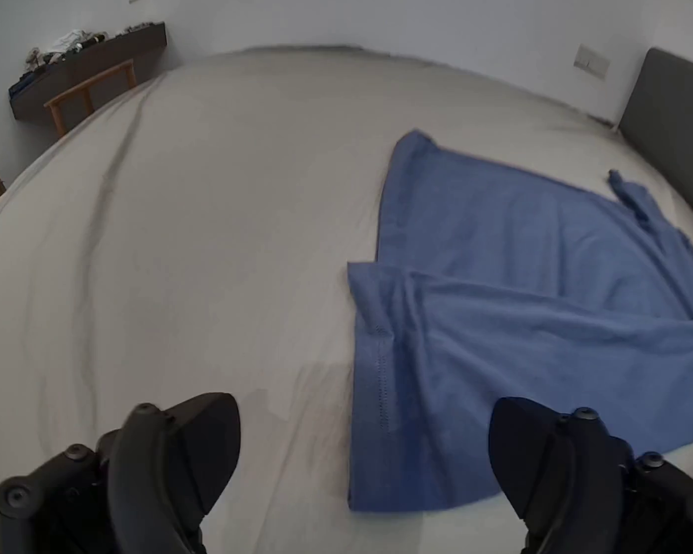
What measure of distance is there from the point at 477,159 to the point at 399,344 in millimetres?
312

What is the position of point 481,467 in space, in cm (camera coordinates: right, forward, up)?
(8.0, 13.4, -11.8)

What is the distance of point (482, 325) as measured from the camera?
0.199 metres

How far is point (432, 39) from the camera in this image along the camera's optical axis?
2.648 ft

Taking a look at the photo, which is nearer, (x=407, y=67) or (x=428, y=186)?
(x=428, y=186)

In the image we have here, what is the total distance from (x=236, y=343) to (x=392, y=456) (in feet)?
0.411

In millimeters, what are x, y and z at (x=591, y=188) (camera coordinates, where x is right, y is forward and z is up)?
(424, 348, 152)

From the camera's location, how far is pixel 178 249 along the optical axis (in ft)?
0.771

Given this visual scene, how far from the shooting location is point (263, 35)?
903 millimetres

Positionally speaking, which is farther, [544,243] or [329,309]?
[544,243]

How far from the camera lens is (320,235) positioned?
24.9cm

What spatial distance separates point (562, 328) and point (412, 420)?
0.156 metres

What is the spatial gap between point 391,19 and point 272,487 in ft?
4.290

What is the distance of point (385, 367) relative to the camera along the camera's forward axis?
6.95 inches

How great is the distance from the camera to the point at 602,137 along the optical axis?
594 millimetres

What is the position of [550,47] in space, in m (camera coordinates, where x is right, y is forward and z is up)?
(0.799, 0.660, 0.920)

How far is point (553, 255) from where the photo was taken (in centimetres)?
24.5

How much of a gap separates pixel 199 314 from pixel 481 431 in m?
0.214

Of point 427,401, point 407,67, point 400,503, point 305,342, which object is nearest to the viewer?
point 400,503

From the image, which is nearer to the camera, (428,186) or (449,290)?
(449,290)

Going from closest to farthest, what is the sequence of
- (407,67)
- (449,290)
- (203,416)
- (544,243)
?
(203,416)
(449,290)
(544,243)
(407,67)

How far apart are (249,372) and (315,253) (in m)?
0.110

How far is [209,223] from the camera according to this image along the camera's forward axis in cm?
25.6
